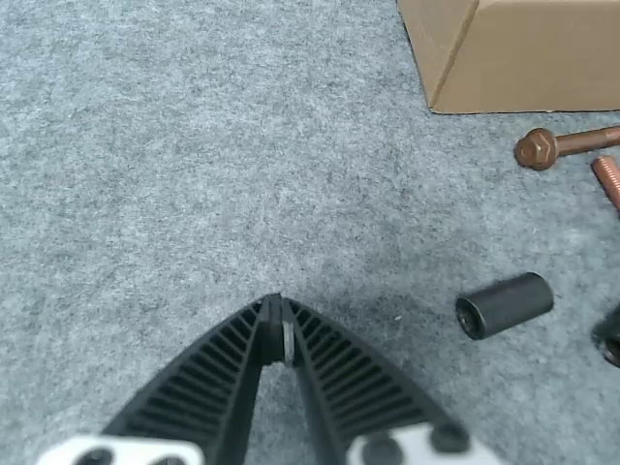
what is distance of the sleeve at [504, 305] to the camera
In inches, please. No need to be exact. 7
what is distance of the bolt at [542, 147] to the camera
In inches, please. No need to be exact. 8
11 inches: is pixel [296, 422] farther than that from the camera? nope
